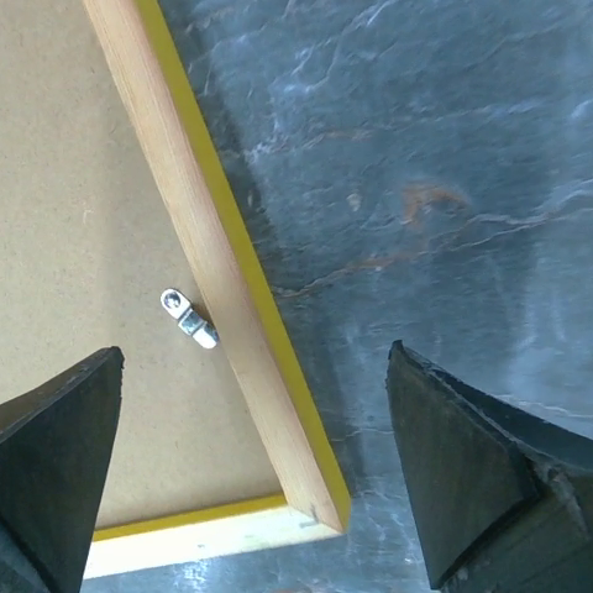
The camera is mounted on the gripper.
**Question:** Horizontally speaking, is the metal turn clip right of the tool tip?
**Answer:** No

**Question:** depth of the metal turn clip
Give it in millimetres.
**Answer:** About 184 millimetres

